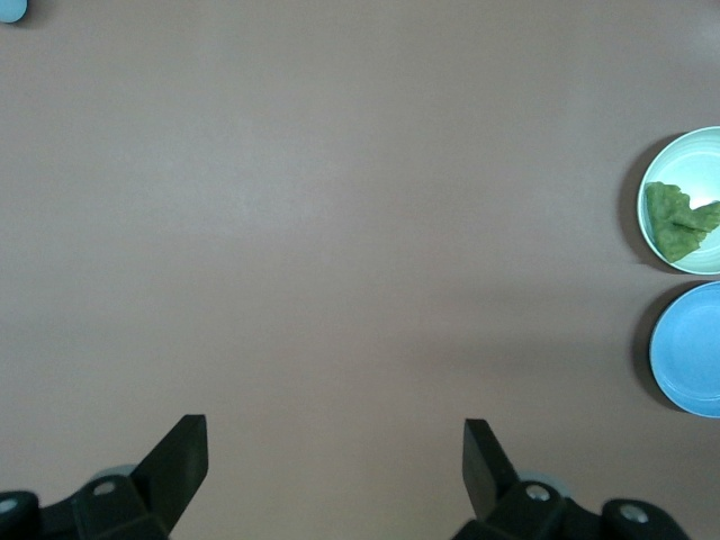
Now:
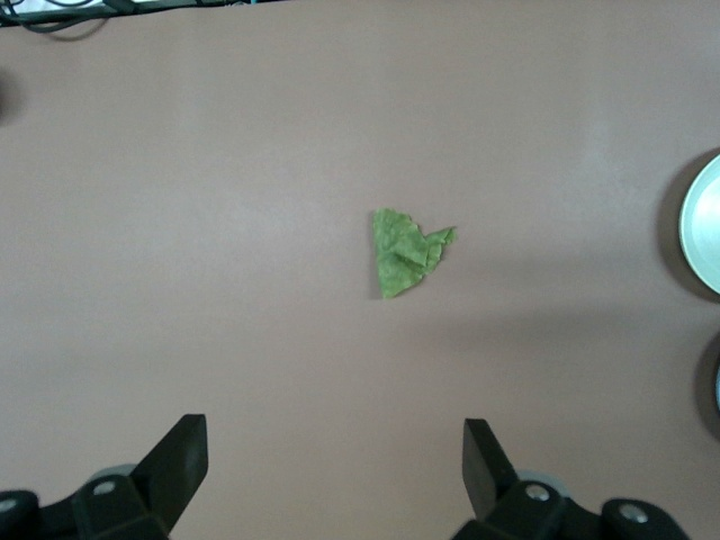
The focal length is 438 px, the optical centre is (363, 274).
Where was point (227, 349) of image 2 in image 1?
[220, 269]
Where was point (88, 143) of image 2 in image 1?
[113, 59]
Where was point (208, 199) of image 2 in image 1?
[221, 128]
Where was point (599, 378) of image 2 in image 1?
[549, 336]
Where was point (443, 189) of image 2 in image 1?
[436, 149]
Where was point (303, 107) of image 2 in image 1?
[320, 56]
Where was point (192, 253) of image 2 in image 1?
[199, 176]
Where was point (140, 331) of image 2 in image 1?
[140, 242]
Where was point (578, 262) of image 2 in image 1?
[545, 231]
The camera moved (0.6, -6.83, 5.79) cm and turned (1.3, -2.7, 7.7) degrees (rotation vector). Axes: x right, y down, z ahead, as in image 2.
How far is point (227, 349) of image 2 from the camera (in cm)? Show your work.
In image 1: (220, 269)
Lens distortion: small
With the camera's turn undone = (220, 269) rotated by (-1.3, 2.7, -7.7) degrees = (244, 296)
Disparity in y = 296 - 349 = -53 px
Pixels from centre = 296 - 274 = 22 px
Depth = (focal length * move down - pixels from centre * move ahead) / disparity = (438 * (-6.83) - 22 * 5.79) / (-53) = (-2991.54 - 127.38) / (-53) = -3118.92 / (-53) = 58.8 cm
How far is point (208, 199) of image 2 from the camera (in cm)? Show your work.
In image 1: (221, 128)
Lens distortion: small
With the camera's turn undone = (221, 128) rotated by (-1.3, 2.7, -7.7) degrees = (227, 159)
Disparity in y = 159 - 199 = -40 px
Pixels from centre = 159 - 274 = -115 px
Depth = (focal length * move down - pixels from centre * move ahead) / disparity = (438 * (-6.83) - (-115) * 5.79) / (-40) = (-2991.54 - (-665.85)) / (-40) = -2325.69 / (-40) = 58.1 cm
